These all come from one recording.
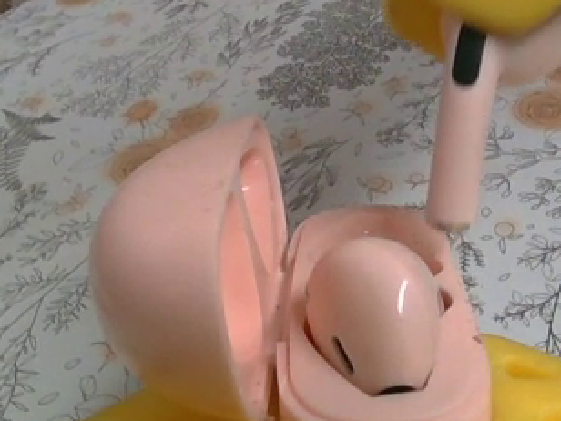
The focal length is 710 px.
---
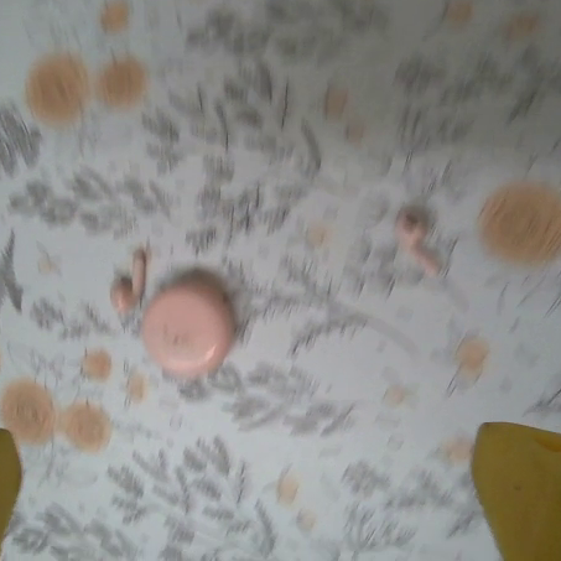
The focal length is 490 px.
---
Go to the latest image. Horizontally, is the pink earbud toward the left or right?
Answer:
left
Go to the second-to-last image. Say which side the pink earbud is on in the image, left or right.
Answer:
right
